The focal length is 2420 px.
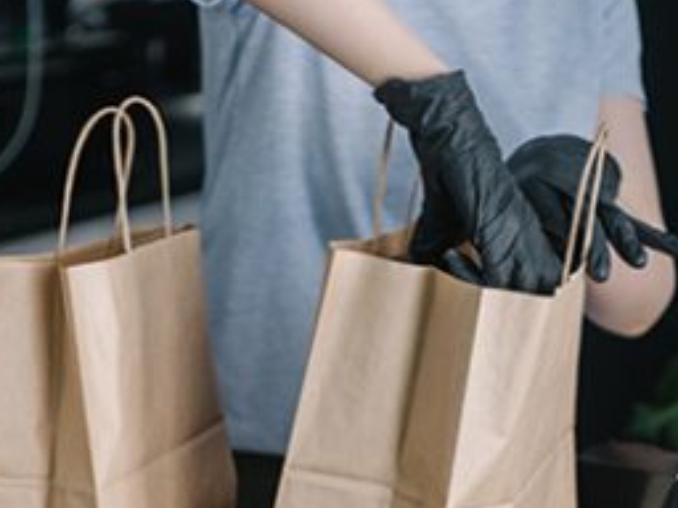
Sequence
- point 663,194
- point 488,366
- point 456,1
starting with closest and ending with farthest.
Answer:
1. point 488,366
2. point 456,1
3. point 663,194

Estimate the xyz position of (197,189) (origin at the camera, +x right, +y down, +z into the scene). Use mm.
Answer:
(-220, -100, 3769)

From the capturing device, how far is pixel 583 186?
157cm

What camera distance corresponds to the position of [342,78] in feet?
7.21

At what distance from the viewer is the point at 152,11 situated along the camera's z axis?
422 cm

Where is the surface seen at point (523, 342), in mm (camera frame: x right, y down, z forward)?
(114, 55, 1495)

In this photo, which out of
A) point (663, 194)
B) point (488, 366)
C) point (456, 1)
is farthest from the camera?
point (663, 194)

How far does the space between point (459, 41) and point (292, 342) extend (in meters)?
0.32

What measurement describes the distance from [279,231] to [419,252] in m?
0.58

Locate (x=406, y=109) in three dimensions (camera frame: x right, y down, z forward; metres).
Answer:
(0.05, -0.10, 1.63)

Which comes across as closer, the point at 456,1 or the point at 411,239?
the point at 411,239

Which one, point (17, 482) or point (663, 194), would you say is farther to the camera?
point (663, 194)

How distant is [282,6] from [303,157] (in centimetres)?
41

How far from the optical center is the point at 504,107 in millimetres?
2242

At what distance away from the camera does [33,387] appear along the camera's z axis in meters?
1.53

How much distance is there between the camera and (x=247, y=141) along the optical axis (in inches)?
88.0

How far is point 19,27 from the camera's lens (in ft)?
12.3

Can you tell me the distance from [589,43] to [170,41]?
2.15 metres

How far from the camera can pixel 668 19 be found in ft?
13.2

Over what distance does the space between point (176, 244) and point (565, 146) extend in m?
0.28

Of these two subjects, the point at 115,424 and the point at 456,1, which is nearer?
the point at 115,424

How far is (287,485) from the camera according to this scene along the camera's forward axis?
154cm

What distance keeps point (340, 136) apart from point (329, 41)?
442 millimetres
